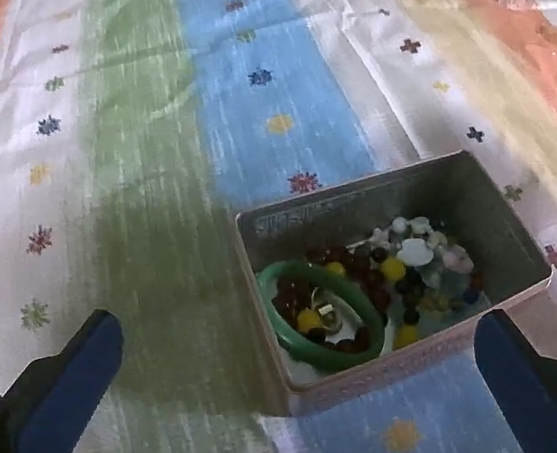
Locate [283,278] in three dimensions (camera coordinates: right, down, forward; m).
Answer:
(0.003, 0.030, 0.253)

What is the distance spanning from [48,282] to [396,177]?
22.2 cm

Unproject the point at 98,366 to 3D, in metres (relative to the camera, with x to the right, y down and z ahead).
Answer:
(-0.045, 0.035, 0.099)

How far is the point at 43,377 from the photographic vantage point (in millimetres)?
80

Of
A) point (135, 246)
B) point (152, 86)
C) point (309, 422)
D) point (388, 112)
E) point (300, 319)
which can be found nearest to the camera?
point (309, 422)

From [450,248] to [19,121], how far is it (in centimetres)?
35.9

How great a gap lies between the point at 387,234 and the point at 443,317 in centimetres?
6.2

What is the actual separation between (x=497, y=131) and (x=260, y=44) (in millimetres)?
223

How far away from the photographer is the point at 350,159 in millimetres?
307

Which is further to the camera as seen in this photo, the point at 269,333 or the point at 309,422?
the point at 309,422

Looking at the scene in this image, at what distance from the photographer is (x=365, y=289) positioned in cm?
25.2

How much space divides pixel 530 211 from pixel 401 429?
17.6 centimetres

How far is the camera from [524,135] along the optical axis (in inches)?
12.43

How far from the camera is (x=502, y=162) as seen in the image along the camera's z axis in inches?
11.72

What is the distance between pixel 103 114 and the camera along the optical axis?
1.097ft

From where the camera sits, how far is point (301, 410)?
19.7 centimetres

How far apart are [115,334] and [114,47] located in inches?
14.13

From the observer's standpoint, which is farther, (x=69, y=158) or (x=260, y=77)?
(x=260, y=77)

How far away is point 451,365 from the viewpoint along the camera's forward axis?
22.6 cm

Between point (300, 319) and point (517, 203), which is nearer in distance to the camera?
point (300, 319)

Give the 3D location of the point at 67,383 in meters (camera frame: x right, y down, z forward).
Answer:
(-0.046, 0.035, 0.083)

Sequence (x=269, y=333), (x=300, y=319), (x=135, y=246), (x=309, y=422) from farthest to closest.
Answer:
(x=135, y=246) → (x=300, y=319) → (x=309, y=422) → (x=269, y=333)

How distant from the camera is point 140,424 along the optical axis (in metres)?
0.208
